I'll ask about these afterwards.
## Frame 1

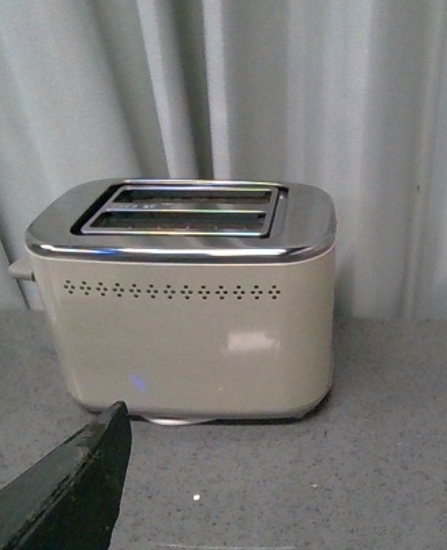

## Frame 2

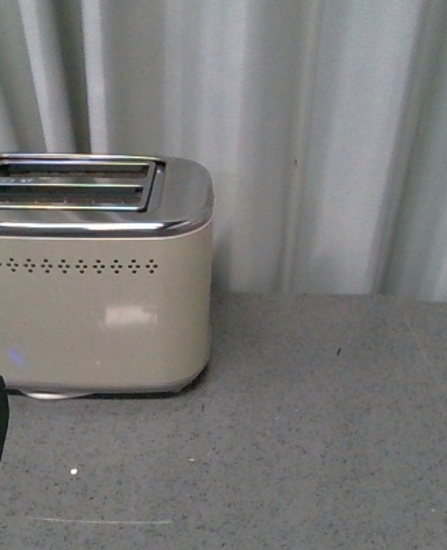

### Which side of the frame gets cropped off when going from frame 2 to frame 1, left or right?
Right.

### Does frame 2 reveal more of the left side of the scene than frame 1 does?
No.

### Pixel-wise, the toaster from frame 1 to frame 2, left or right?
Left.

